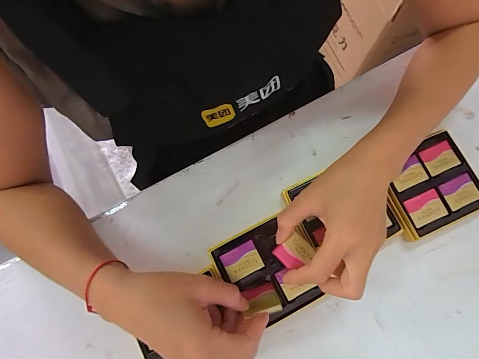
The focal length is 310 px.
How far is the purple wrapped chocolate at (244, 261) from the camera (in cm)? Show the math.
Endpoints: (225, 270), (258, 252)
True span ≈ 3.9 cm
Span in the image = sqrt((258 - 225)^2 + (270 - 252)^2) = 38 px
Distance from the camera = focal length * true span / span in the image = 310 * 3.9 / 38 = 31.8 cm
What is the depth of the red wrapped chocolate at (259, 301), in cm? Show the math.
Endpoints: (243, 295), (278, 295)
True span ≈ 3.4 cm
Span in the image = 278 - 243 = 35 px
Distance from the camera = focal length * true span / span in the image = 310 * 3.4 / 35 = 30.1 cm
